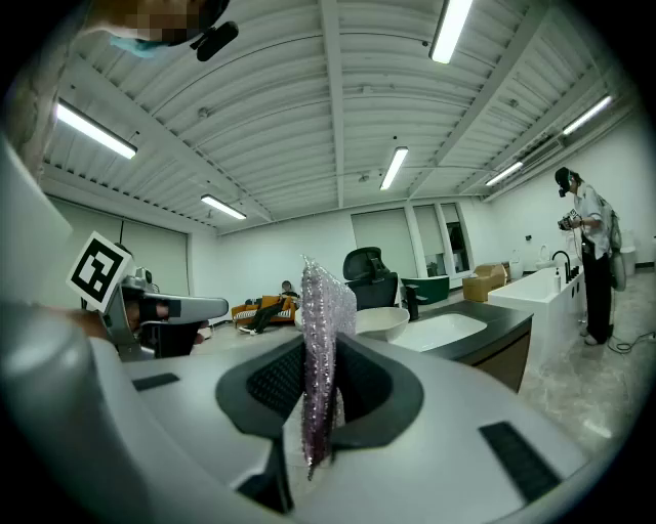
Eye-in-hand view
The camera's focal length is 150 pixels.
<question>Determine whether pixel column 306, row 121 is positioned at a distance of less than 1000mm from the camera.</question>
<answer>no</answer>
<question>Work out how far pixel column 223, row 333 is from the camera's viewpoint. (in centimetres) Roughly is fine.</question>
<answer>297cm</answer>
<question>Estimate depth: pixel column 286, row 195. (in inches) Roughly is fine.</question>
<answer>127in</answer>
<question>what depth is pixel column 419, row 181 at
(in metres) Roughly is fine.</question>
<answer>3.04m</answer>
